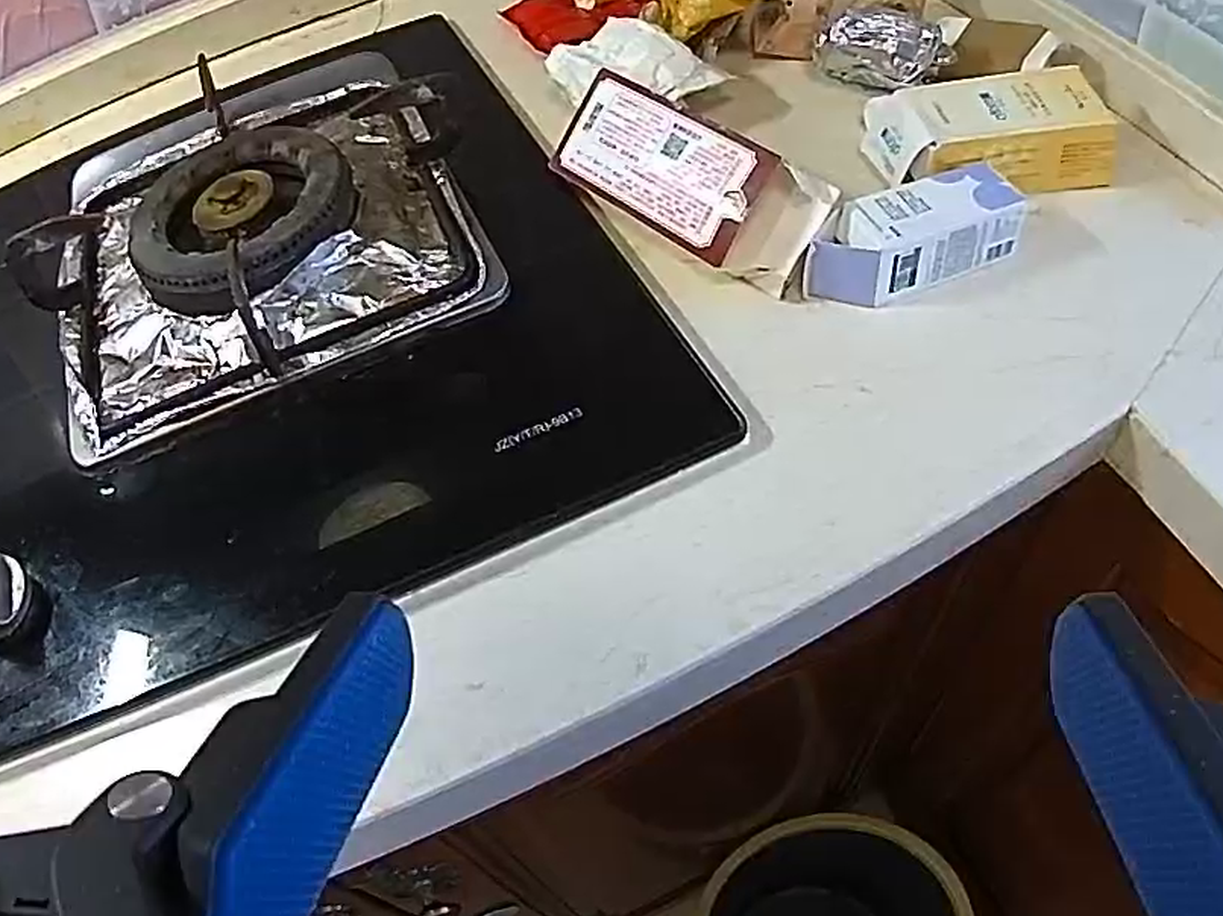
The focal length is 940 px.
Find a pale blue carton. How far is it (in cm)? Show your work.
Pixel: (923, 238)
Endpoints: (898, 189), (927, 289)
Apparent size = √((927 − 898)² + (289 − 189)²) = 104 px
True size ≈ 4.8 cm
Depth = focal length × true size ÷ apparent size = 940 × 4.8 ÷ 104 = 43.4 cm
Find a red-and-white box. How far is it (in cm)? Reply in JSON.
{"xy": [665, 159], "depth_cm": 43.1}
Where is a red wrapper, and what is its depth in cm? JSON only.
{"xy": [562, 12], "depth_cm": 58.2}
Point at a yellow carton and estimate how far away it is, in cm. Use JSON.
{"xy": [1009, 123], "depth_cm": 45.6}
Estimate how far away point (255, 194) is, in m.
0.414
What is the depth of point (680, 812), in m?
0.549
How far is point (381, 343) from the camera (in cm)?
38.8
